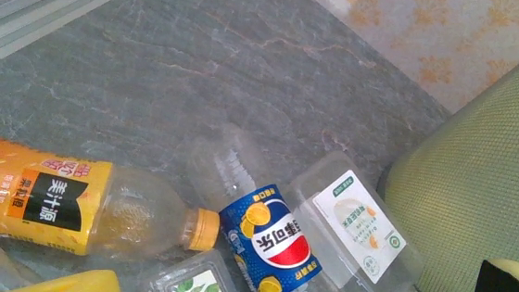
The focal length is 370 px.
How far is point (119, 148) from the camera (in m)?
0.305
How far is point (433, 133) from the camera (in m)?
0.395
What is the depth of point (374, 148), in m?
0.460
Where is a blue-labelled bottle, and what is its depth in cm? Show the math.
Pixel: (273, 246)
Edges: (239, 266), (301, 233)
Span in pixels = √((301 - 239)² + (266 - 233)²) = 70 px
Actual span ≈ 5.3 cm
Distance from the camera = focal length · actual span / span in pixels = 370 · 5.3 / 70 = 28.0 cm
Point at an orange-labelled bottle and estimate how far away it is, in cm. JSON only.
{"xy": [56, 204], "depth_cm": 21.2}
